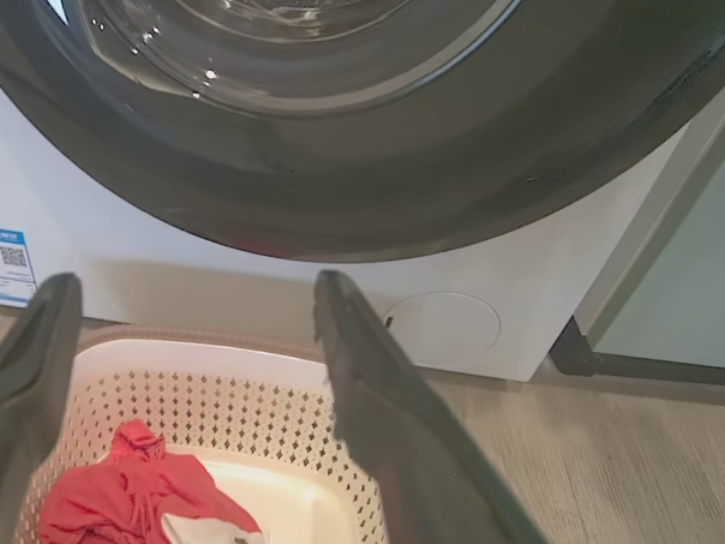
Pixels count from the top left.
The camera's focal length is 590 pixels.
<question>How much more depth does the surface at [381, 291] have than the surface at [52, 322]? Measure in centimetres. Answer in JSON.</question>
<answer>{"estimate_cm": 50.1}</answer>
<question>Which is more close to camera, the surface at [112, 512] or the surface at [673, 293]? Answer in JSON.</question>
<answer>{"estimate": "surface at [112, 512]"}</answer>
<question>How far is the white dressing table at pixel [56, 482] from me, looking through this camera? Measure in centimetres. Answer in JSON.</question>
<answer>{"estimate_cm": null}</answer>
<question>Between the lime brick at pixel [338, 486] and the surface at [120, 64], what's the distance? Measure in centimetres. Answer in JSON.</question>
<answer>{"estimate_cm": null}</answer>
